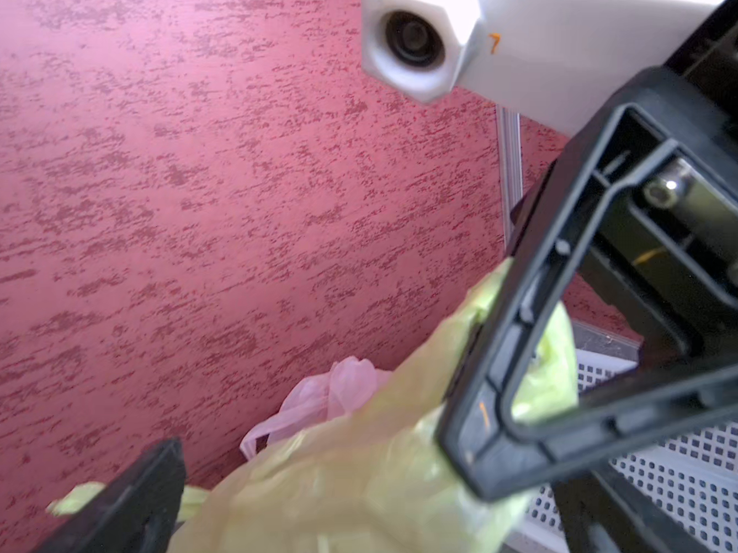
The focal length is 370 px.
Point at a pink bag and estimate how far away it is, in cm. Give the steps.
Location: (323, 398)
Edges: (242, 439), (377, 369)
Span in the image = sqrt((377 - 242)**2 + (439 - 369)**2) = 152 px
Real span ~ 18.2 cm
Depth = focal length * real span / span in the image = 370 * 18.2 / 152 = 44.3 cm
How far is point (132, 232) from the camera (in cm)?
44.9
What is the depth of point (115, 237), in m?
0.44
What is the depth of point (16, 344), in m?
0.41
